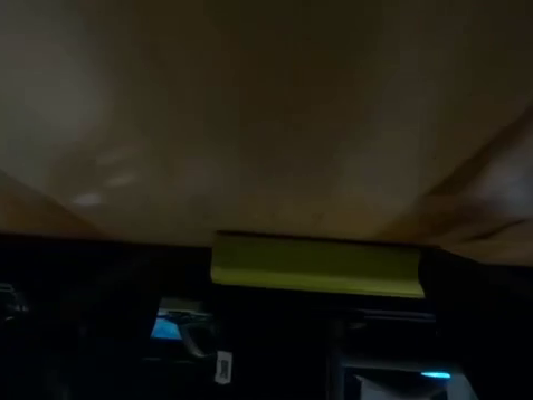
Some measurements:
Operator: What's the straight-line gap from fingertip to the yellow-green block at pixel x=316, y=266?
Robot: 0.007m.
